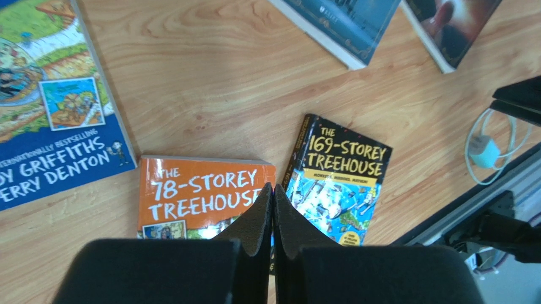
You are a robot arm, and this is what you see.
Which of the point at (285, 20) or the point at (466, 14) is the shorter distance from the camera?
The point at (285, 20) is the nearer one.
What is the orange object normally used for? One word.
Reading
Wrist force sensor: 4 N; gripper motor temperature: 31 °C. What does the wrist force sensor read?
The wrist force sensor reads 4 N.
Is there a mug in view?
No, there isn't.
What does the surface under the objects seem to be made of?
It seems to be made of wood.
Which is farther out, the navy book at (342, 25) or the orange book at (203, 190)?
It's the navy book.
